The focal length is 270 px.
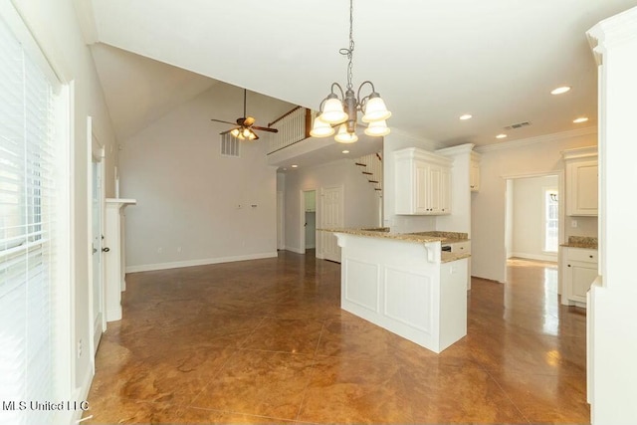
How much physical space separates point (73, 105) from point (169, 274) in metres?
4.85

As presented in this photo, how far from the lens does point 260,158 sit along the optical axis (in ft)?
25.3

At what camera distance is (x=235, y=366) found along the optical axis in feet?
7.93

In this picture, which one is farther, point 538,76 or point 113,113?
point 113,113

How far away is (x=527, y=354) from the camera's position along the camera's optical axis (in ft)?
8.57

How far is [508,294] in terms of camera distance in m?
4.54

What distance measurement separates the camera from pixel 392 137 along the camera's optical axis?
4574mm

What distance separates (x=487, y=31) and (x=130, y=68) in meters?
3.48

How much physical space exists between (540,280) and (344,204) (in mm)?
4512

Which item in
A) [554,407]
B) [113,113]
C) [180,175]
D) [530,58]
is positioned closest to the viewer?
[554,407]

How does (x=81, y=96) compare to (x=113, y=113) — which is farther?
(x=113, y=113)

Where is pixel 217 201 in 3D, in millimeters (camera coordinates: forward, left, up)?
(7051, 2668, 289)

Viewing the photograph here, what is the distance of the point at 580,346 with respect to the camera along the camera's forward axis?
276 centimetres

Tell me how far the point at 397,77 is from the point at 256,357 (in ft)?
10.4

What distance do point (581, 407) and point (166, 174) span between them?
24.3 ft

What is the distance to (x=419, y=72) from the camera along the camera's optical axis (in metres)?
2.69

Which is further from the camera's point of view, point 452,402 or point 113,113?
point 113,113

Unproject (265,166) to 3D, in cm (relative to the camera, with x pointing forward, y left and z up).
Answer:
(782, 156, 134)

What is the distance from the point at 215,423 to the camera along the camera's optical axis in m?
1.78

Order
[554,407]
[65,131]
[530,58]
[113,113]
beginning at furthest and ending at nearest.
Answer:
1. [113,113]
2. [530,58]
3. [554,407]
4. [65,131]

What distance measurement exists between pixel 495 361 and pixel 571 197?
3404 mm

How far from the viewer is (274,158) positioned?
24.7ft

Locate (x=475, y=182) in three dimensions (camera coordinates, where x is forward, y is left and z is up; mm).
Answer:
(5410, -3176, 605)
